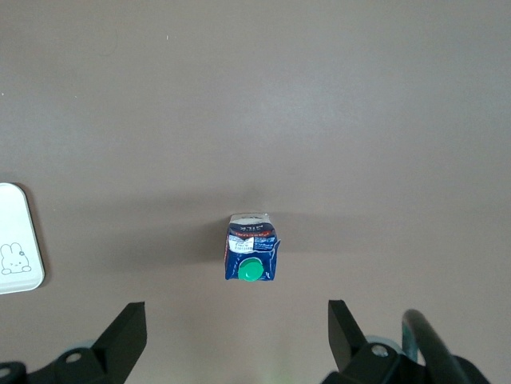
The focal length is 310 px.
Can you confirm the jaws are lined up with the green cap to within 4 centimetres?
no
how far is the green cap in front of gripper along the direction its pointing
about 25 centimetres
